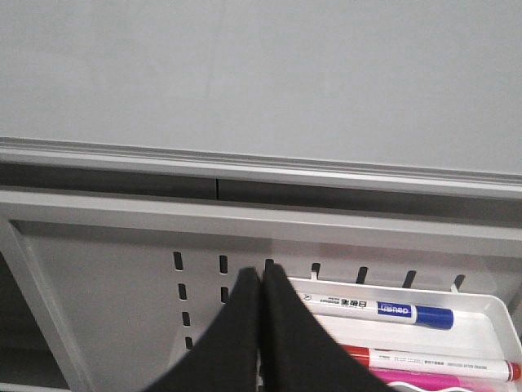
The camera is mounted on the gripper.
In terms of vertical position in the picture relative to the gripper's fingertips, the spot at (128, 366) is further down.
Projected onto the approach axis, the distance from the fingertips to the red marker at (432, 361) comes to 13.7 cm.
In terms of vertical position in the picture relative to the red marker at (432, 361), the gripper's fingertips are further up.
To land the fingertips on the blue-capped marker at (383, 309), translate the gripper 10.3 cm to the right, 14.5 cm down and 18.3 cm forward.
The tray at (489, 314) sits 30.2 cm from the gripper's fingertips.
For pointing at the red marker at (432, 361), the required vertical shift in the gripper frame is down.
